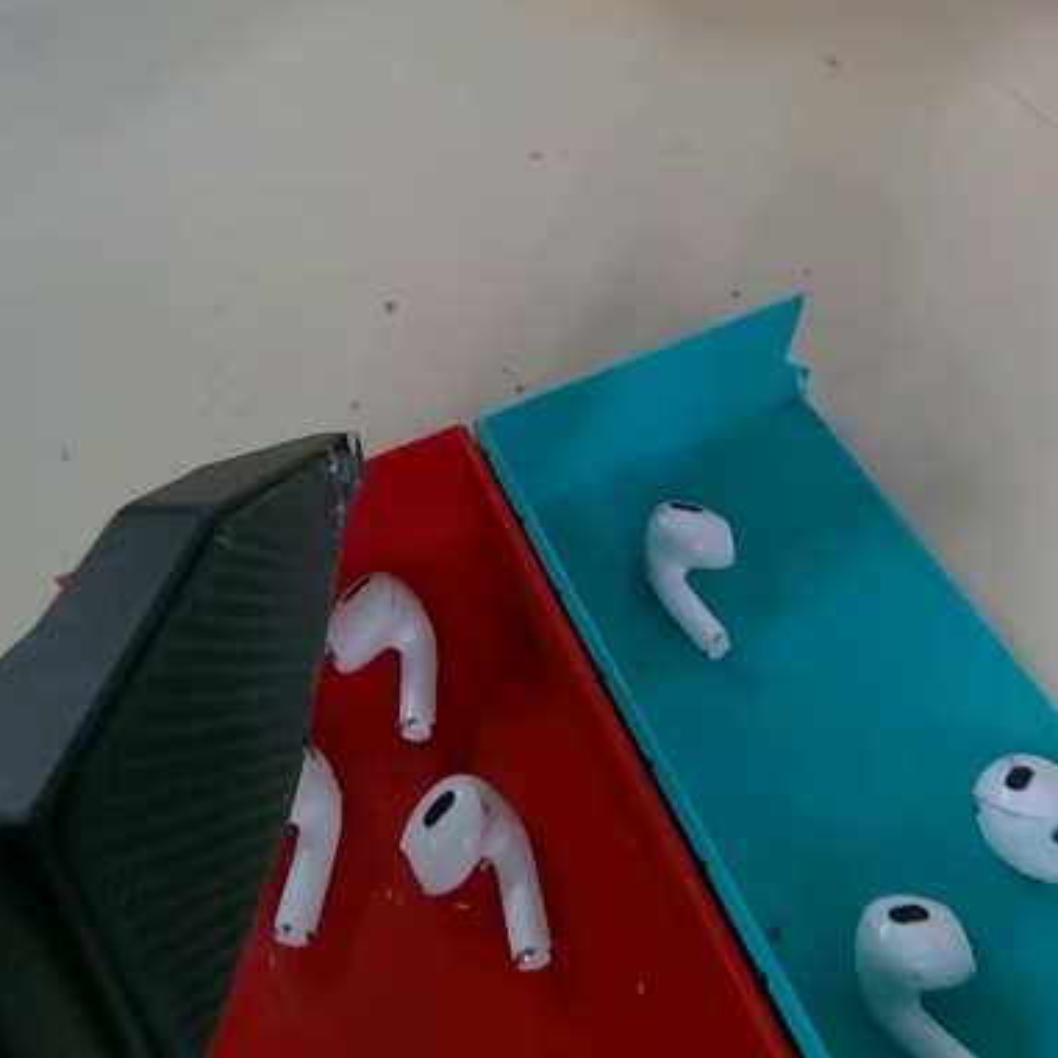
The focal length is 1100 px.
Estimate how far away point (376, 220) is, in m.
0.294
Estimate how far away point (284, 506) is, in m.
0.084
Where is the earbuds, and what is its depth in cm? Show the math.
Location: (673, 559)
Opposite edges: (690, 504), (690, 640)
Size in the image = 640 − 504 = 136 px
True size ≈ 2.5 cm
Distance from the camera = focal length × true size / size in the image = 1100 × 2.5 / 136 = 20.2 cm
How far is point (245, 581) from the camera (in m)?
0.076
